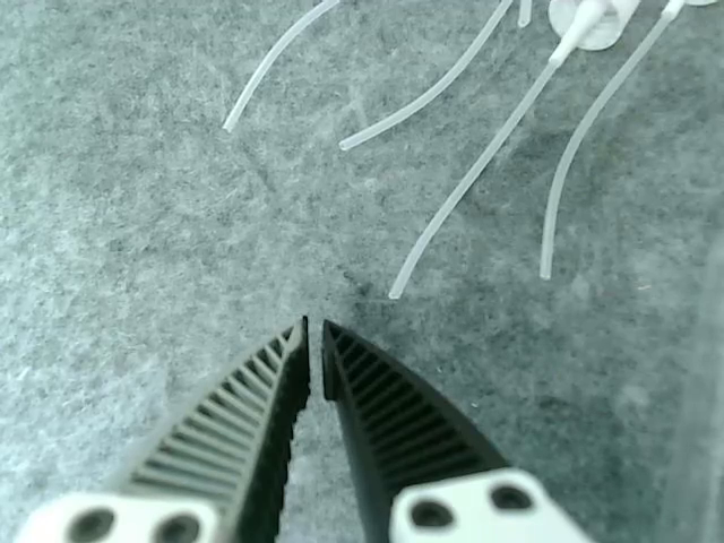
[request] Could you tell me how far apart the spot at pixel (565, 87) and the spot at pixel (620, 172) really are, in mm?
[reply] They're about 31 mm apart.
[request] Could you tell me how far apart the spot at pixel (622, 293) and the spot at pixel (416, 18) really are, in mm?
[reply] They're about 107 mm apart.
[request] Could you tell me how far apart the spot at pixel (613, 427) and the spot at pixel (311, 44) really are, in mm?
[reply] They're about 148 mm apart.
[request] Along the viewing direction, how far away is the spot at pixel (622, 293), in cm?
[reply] About 14.4 cm.
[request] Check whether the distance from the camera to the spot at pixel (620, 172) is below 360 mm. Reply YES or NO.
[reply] YES
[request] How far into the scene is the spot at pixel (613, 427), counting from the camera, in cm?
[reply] 13.8 cm.
